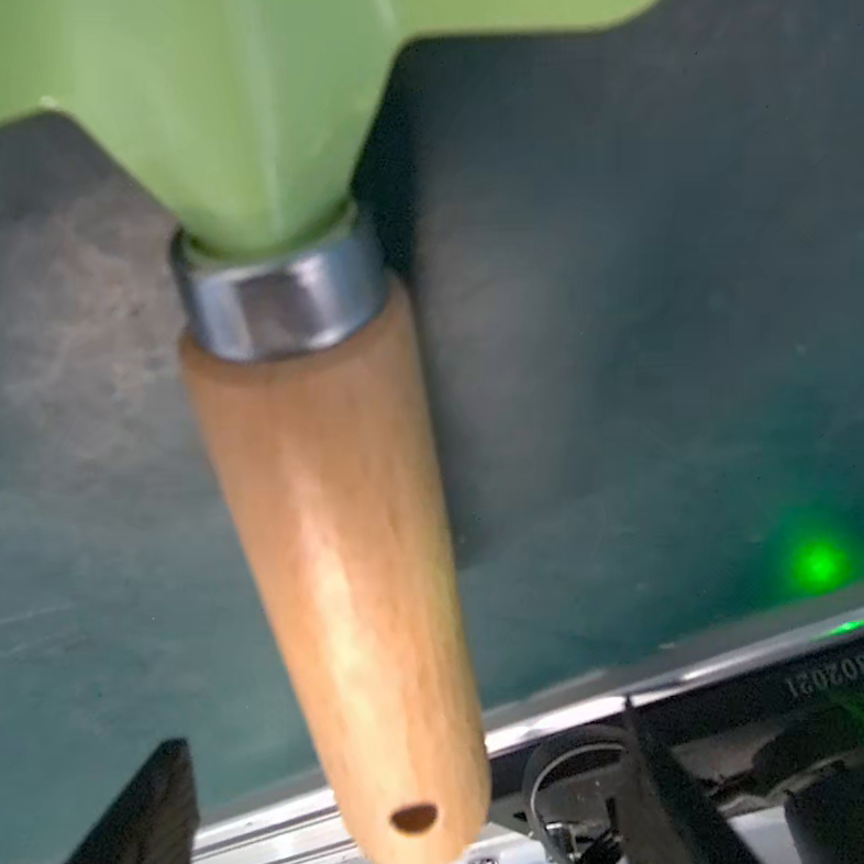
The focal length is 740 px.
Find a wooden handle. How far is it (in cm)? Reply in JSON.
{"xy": [316, 427], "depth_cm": 7.1}
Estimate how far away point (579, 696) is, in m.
0.170
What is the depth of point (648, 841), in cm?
9.9
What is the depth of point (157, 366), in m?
0.091
